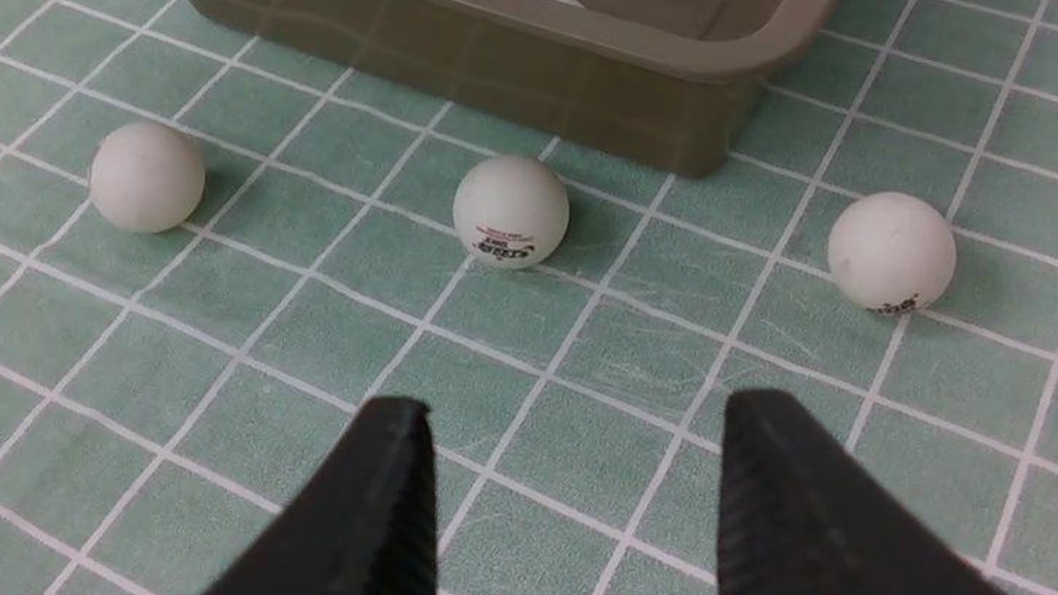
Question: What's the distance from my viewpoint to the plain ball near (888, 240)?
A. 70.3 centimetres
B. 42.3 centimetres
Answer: B.

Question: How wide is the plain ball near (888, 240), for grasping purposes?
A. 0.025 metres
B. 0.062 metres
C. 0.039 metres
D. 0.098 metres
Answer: C.

